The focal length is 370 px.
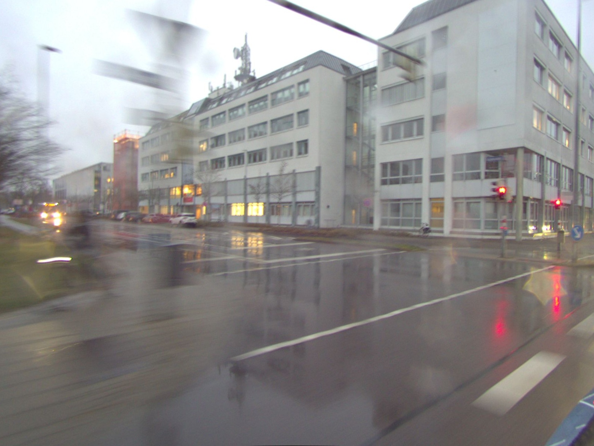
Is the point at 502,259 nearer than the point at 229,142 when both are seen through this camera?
Yes

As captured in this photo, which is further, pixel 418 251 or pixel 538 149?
pixel 538 149

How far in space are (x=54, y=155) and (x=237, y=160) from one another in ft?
116

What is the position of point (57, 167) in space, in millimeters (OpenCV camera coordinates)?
(-13805, -3100, 21182)

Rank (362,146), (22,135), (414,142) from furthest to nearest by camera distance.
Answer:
1. (362,146)
2. (414,142)
3. (22,135)

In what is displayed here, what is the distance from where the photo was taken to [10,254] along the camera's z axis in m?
12.5

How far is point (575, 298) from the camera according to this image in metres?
13.4

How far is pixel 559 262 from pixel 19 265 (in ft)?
57.4

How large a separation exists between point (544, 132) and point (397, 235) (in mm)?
14276

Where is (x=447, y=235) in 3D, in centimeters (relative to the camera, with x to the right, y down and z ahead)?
(1276, 100, 3128)

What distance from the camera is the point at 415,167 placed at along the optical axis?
3377cm

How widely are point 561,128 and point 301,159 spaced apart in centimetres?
2629

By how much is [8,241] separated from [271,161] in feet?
113

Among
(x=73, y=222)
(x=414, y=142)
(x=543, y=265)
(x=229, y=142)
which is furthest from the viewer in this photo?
(x=229, y=142)

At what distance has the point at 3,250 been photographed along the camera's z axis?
13534 millimetres

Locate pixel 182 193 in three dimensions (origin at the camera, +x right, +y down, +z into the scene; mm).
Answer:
(-21747, -5402, 69961)

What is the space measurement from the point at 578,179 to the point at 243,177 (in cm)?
4056

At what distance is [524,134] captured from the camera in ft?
89.0

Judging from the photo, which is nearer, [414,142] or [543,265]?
[543,265]

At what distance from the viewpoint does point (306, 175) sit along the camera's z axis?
44439 millimetres

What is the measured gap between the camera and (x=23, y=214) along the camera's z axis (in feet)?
216

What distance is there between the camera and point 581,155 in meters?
39.3

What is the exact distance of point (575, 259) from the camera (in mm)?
13907
